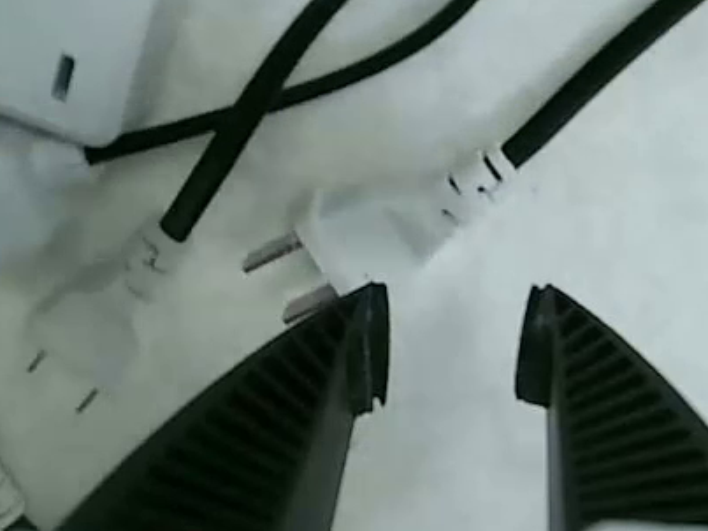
From the lens, point [157, 313] is about 16.5 cm away.
Between point [464, 67] and point [707, 356], the lens is nearest to point [464, 67].
The camera depth at point [355, 174] is 14.9 cm.
Looking through the camera, point [331, 27] is about 13.4 cm away.
